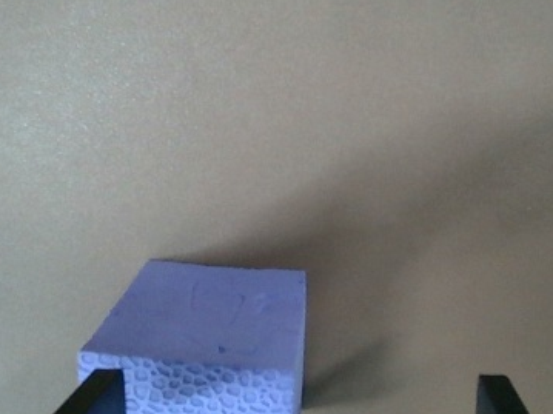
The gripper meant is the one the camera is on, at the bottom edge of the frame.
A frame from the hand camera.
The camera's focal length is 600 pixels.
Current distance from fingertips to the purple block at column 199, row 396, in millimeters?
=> 28
